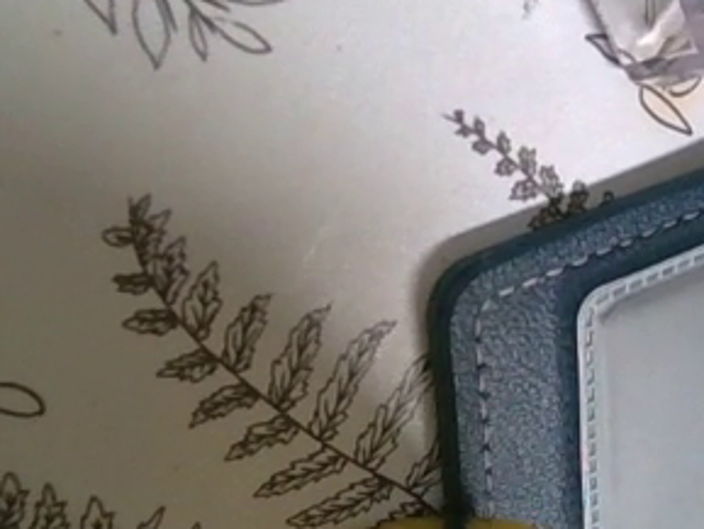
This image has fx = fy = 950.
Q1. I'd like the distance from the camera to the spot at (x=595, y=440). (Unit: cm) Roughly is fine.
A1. 10 cm

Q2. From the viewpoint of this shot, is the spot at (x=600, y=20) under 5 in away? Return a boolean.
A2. True

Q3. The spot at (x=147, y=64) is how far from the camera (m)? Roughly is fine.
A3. 0.07 m

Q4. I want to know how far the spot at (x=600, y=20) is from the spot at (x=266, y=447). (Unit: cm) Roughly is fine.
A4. 5 cm

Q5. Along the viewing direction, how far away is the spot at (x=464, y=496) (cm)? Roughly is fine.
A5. 9 cm

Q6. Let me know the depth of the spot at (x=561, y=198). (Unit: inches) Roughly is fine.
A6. 4 in

